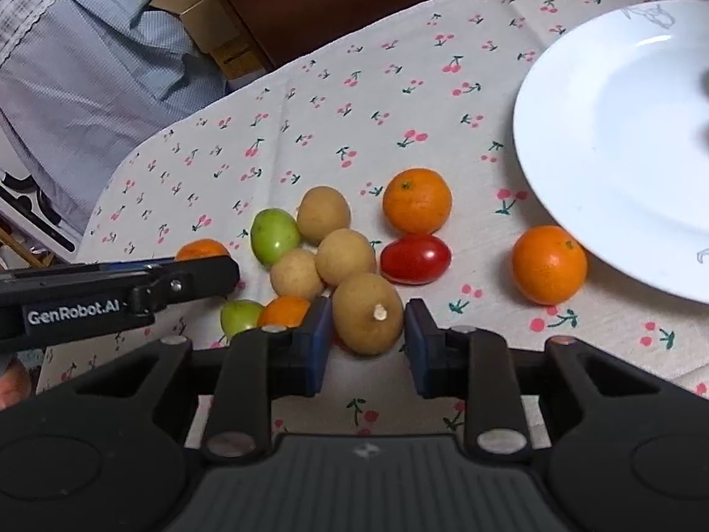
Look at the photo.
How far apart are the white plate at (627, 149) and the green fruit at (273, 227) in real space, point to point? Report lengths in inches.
7.0 in

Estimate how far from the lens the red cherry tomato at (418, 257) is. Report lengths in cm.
19.0 cm

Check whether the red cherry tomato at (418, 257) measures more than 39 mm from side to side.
nope

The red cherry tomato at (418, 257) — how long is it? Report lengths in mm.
31 mm

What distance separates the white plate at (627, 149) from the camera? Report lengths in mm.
187 mm

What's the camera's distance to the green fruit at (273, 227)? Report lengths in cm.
23.2 cm

